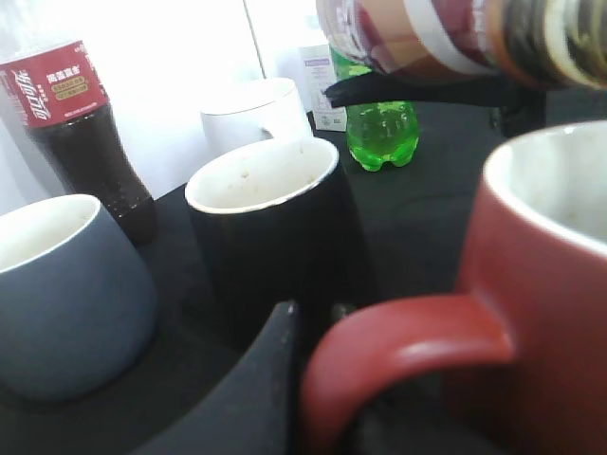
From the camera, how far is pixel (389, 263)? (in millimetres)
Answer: About 274 millimetres from the camera.
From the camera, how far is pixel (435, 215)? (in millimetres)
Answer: It's about 306 millimetres away.
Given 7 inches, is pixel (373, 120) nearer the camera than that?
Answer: No.
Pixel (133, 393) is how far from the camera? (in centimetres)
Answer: It's about 23.1 centimetres away.
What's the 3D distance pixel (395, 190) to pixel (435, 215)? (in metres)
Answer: About 0.050 metres.
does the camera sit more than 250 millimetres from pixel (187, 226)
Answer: Yes.
